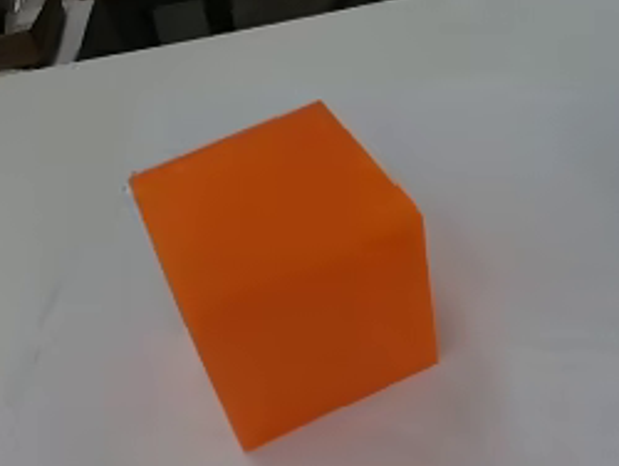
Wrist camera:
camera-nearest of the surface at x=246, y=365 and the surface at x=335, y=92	The surface at x=246, y=365.
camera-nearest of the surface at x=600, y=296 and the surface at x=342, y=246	The surface at x=342, y=246.
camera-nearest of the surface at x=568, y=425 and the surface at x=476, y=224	The surface at x=568, y=425.
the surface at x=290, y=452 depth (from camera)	286 millimeters.
